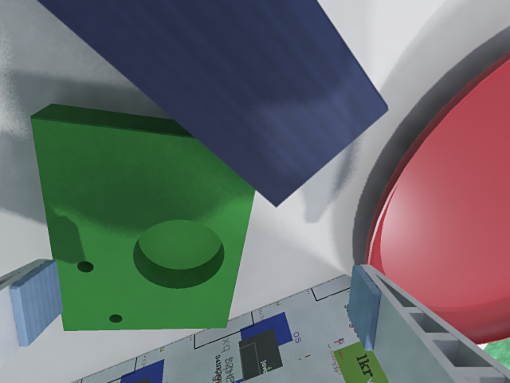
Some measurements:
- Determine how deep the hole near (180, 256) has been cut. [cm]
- 1.2cm
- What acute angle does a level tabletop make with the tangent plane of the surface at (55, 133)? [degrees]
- 0°
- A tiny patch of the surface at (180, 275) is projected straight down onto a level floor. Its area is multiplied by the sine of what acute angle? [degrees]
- 0°
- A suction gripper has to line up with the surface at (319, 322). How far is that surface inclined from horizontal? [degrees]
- 90°
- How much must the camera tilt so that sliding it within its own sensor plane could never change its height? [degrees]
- 31°
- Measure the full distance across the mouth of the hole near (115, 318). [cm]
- 0.6cm
